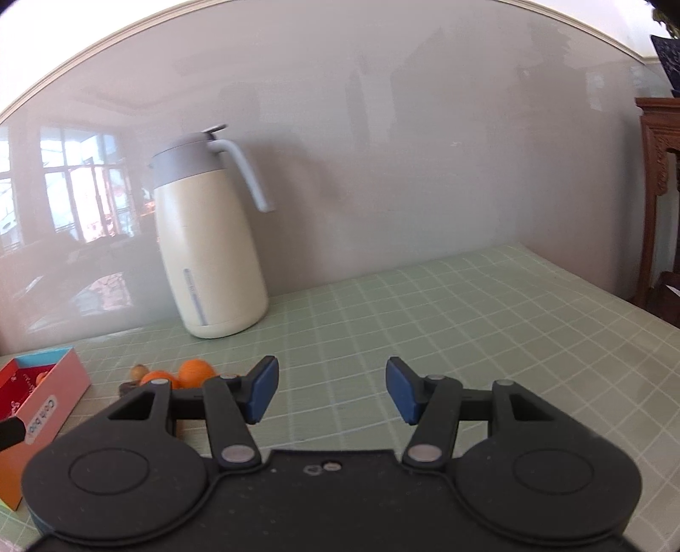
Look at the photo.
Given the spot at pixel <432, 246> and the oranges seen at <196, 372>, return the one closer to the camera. The oranges seen at <196, 372>.
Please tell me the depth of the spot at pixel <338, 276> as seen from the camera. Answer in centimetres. 52.0 centimetres, roughly.
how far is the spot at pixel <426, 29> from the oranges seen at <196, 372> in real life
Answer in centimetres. Estimated: 61.4 centimetres.
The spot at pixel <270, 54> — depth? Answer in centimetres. The camera is 38.7 centimetres from the spot at pixel <270, 54>.
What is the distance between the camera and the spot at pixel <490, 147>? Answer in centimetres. 47.7 centimetres from the camera.
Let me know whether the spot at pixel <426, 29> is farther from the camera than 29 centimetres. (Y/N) Y
